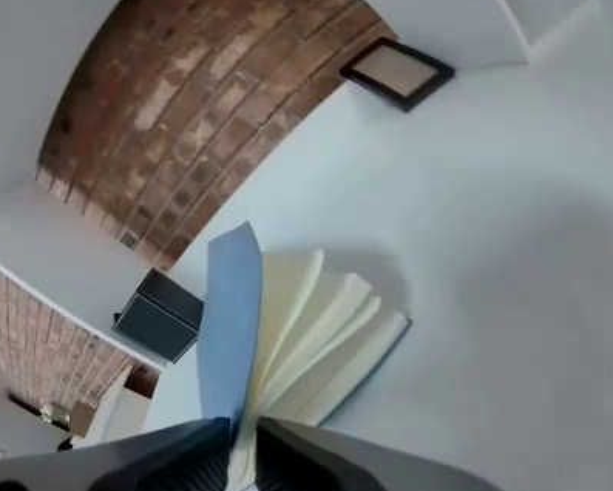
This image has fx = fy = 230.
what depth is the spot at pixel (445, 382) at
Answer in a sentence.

The camera sees the spot at pixel (445, 382) at a depth of 126 mm.

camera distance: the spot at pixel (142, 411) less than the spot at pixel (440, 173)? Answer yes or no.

No.

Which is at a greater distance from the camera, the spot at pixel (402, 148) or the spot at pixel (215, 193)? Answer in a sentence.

Between the spot at pixel (402, 148) and the spot at pixel (215, 193), the more distant from the lens is the spot at pixel (215, 193).

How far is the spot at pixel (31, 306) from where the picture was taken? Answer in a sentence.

Along the camera's viewing axis, the spot at pixel (31, 306) is 467 mm out.

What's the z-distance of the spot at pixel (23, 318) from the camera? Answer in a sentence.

Relative to the camera, the spot at pixel (23, 318) sits at a depth of 472 mm.

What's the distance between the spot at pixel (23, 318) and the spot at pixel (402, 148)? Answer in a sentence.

Measured in 3D, the distance from the spot at pixel (23, 318) to the spot at pixel (402, 148) is 1308 mm.

